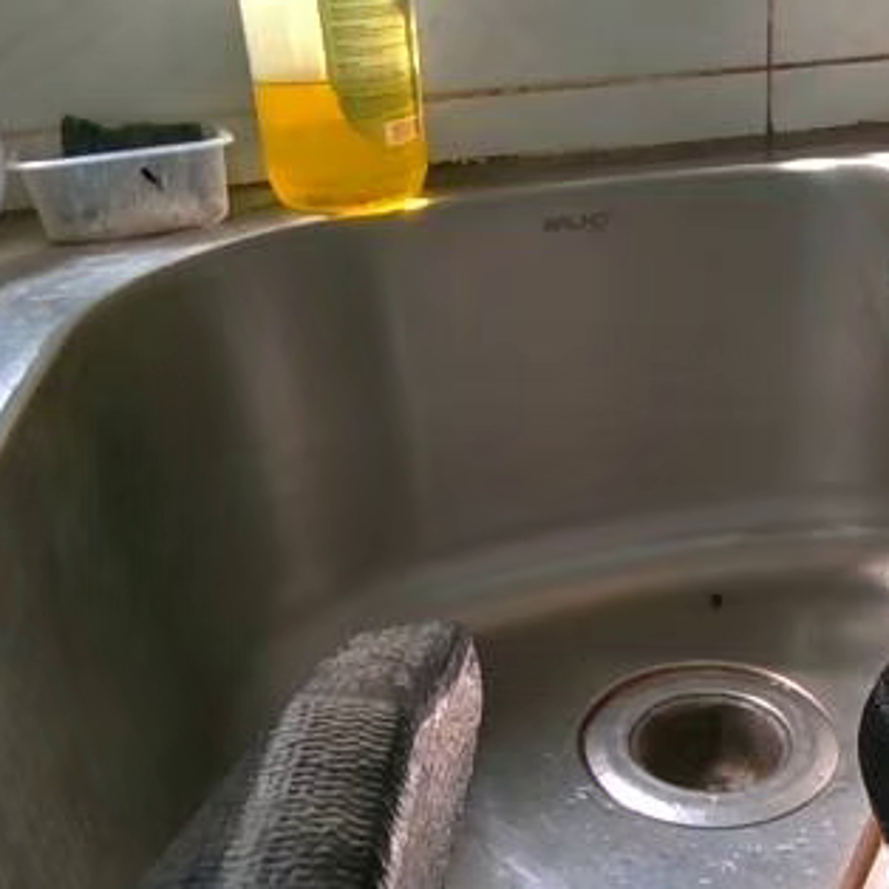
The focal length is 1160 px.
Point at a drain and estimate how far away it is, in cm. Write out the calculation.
Position in the image: (695, 743)
Edges: (581, 744), (836, 744)
Span in pixels = 836 - 581 = 255 px
Actual span ≈ 10.6 cm
Depth = focal length * actual span / span in pixels = 1160 * 10.6 / 255 = 48.2 cm
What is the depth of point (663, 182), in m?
0.518
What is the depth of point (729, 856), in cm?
42.6
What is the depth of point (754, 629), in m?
0.551
